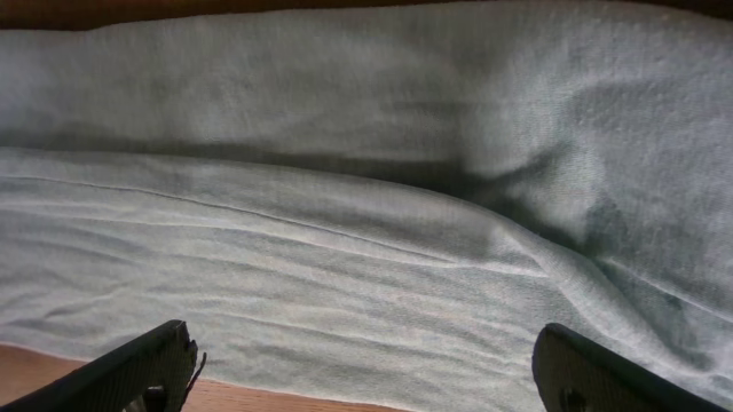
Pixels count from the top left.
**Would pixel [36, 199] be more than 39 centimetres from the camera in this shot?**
no

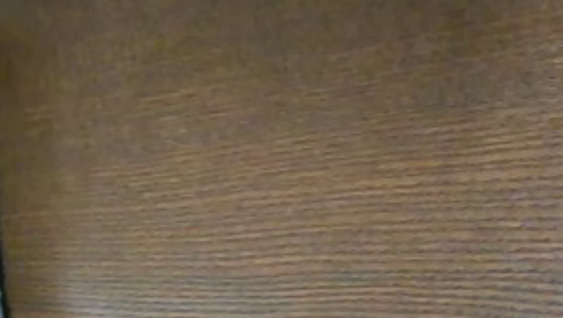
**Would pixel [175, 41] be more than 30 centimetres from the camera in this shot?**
no

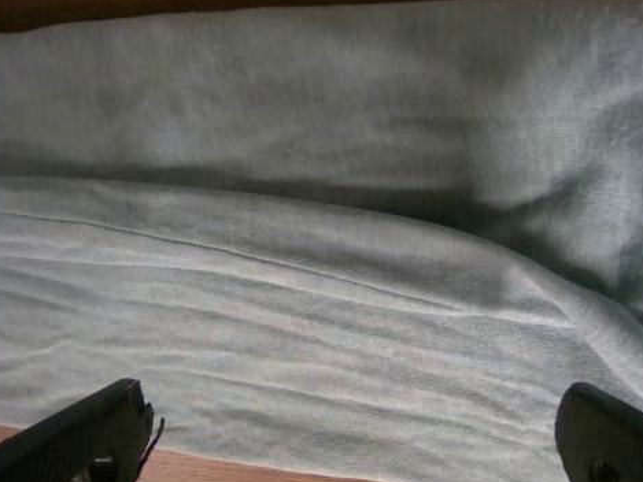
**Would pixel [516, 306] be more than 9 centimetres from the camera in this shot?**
yes

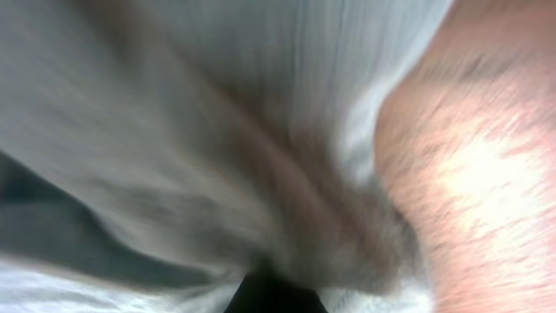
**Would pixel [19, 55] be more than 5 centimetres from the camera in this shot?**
yes

